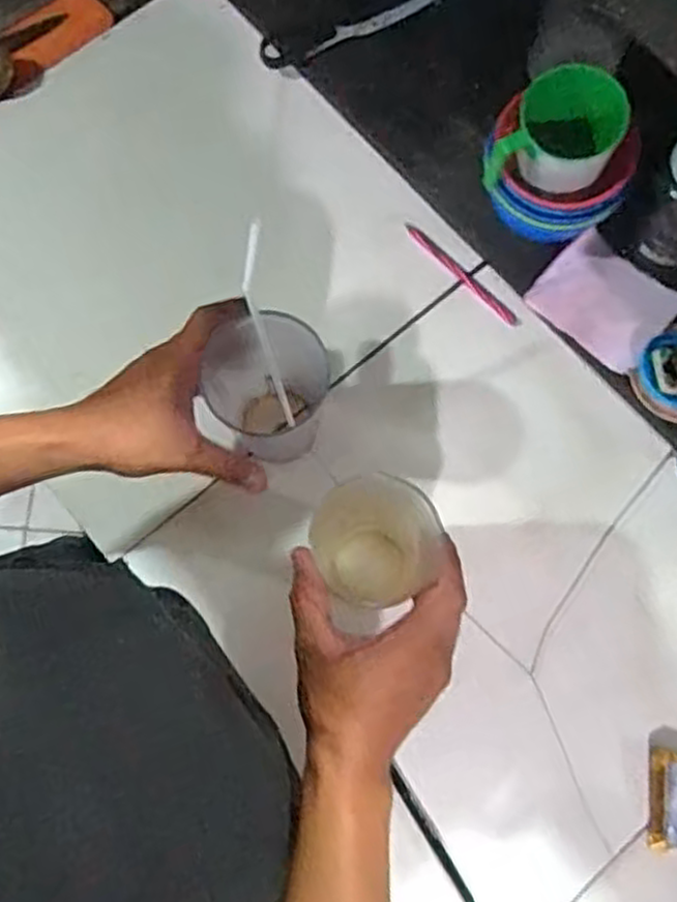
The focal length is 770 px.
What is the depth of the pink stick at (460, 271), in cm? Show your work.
Endpoints: (405, 225), (518, 322)
Actual span: about 12.8 cm
Span in the image = sqrt((518 - 405)^2 + (322 - 225)^2) = 149 px
Depth = focal length * actual span / span in the image = 770 * 12.8 / 149 = 66.1 cm
